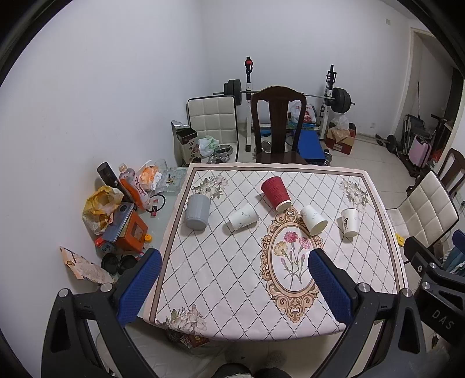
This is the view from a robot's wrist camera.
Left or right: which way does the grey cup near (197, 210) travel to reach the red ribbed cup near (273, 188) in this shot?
right
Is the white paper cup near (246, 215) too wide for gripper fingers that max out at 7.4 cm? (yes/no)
No
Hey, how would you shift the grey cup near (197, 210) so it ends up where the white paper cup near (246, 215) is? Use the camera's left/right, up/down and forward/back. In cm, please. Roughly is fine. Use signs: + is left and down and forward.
-16, +2, -1
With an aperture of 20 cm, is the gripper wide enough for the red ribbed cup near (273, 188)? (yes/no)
Yes
